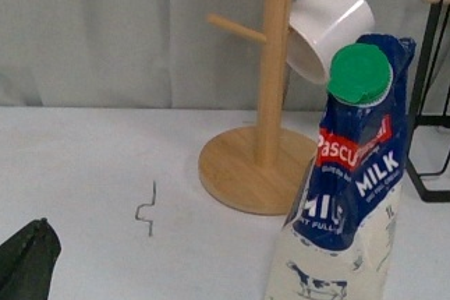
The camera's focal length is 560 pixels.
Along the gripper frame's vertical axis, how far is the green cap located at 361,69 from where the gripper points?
Go 5.4 centimeters down.
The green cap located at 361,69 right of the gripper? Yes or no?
Yes.
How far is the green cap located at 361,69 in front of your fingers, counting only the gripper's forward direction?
17.7 centimeters along the approach axis.
